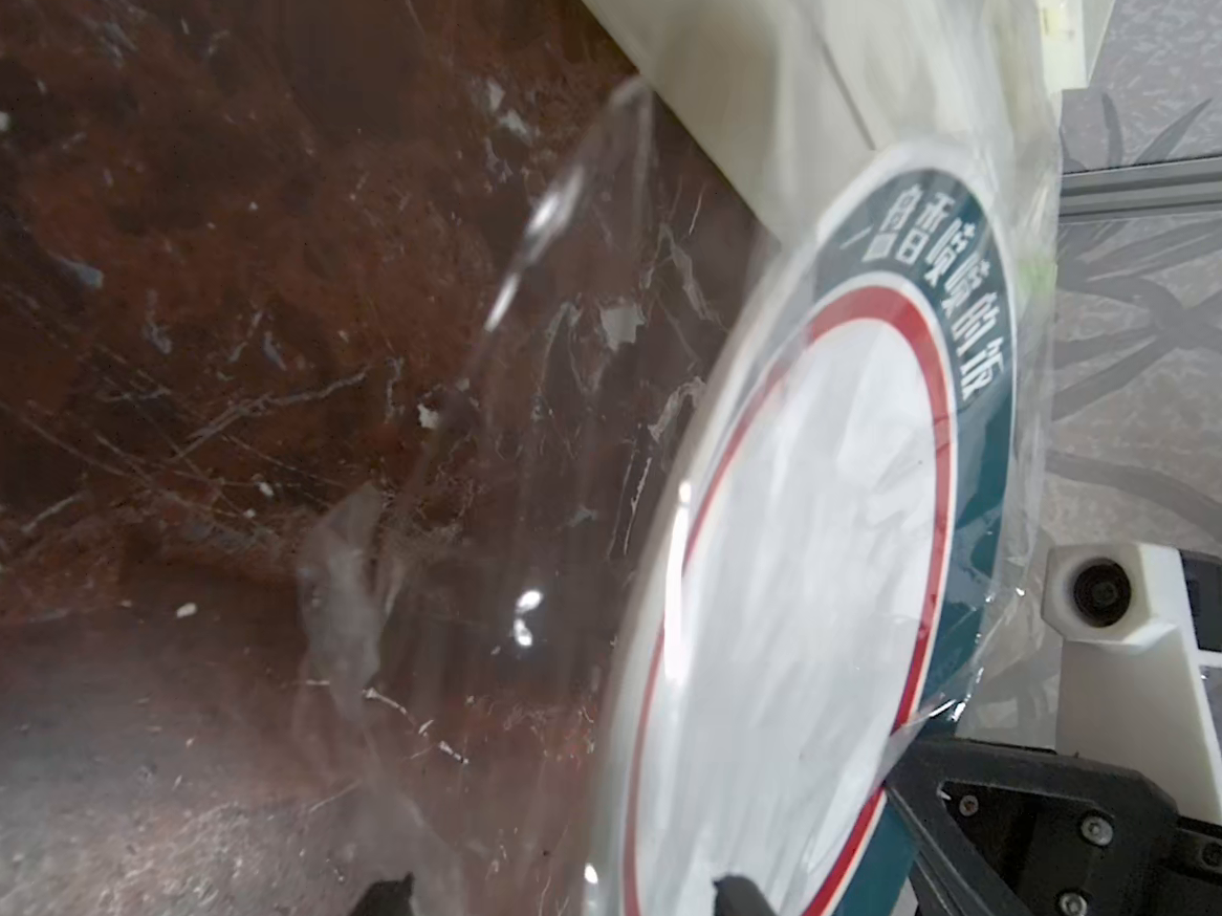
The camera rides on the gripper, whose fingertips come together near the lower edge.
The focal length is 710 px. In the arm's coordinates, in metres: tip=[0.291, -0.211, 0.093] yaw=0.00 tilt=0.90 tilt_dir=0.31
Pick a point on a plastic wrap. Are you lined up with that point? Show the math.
Plastic wrap: at (515, 543)
Going straight down, the gripper lands at: (260, 717)
Gap right in the picture ~ 0.074 m
Gap up in the picture ~ 0.019 m
Picture right, in the arm's axes = (cos(yaw), sin(yaw)) = (cos(0.00), sin(0.00)) = (1.000, 0.000)
Picture up, in the arm's axes = (-sin(yaw), cos(yaw)) = (0.000, 1.000)
Move = gap right * picture right + gap up * picture up = 0.074 * (1.000, 0.000) + 0.019 * (0.000, 1.000) = (0.074, 0.019) m
Target = tip + move = (0.291, -0.211) + (0.074, 0.019) = (0.365, -0.192) m
Distance to move = sqrt(0.074**2 + 0.019**2) = 0.076 m
Lined up (within 0.02 m)? 0.076 >= 0.02, so no
